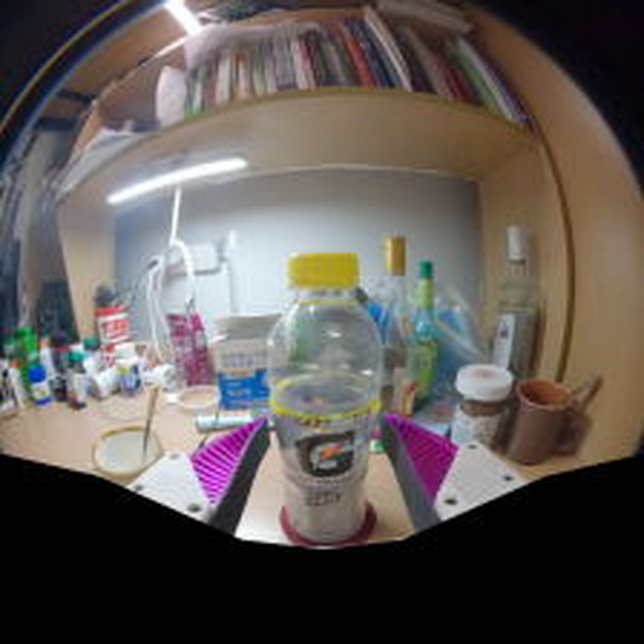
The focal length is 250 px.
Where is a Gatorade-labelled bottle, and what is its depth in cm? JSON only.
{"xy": [326, 355], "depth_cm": 12.9}
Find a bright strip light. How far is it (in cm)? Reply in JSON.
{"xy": [228, 165], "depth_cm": 32.0}
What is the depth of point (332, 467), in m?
0.136
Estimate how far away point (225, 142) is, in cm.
29.7
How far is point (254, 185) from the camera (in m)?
0.590
